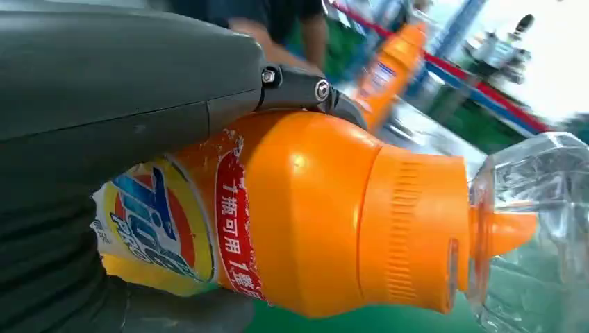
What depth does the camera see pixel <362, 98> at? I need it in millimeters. Its depth is about 700 millimeters.
